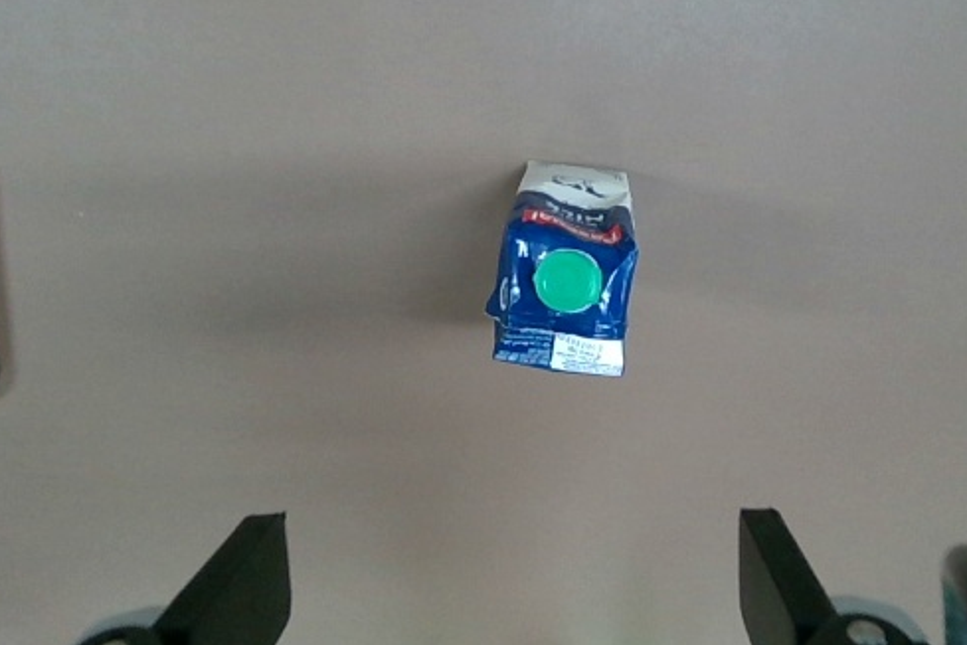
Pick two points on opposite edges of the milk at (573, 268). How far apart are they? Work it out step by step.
Actual size: about 7.1 cm
Edge pixels: (499, 259), (634, 276)
Size in pixels = sqrt((634 - 499)^2 + (276 - 259)^2) = 136 px
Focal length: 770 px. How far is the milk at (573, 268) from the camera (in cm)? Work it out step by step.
Distance = focal length * actual size / size in pixels = 770 * 7.1 / 136 = 40.2 cm
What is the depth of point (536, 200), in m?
0.445
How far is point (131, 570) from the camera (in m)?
0.661
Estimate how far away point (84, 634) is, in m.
0.676
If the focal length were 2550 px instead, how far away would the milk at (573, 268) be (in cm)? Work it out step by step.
Distance = focal length * actual size / size in pixels = 2550 * 7.1 / 136 = 133.1 cm
